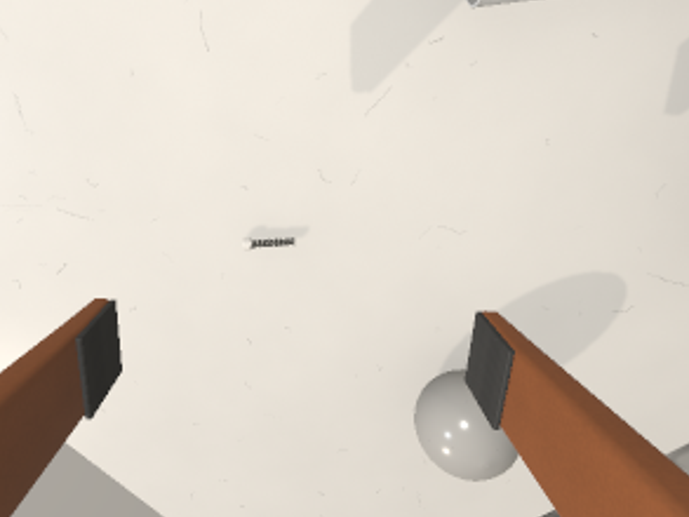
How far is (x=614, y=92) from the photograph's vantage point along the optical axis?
15.7 cm

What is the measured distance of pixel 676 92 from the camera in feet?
0.521

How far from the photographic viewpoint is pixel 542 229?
0.576ft

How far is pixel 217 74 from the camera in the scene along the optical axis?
14.3 centimetres

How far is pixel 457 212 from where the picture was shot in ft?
0.558

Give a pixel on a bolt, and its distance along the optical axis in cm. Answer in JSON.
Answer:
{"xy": [266, 243], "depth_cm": 16.5}

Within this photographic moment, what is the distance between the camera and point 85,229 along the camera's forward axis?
0.161m

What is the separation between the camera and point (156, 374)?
190mm

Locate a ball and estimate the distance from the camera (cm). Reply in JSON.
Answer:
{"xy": [459, 431], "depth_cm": 16.7}

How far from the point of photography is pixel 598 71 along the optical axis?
15.4 centimetres
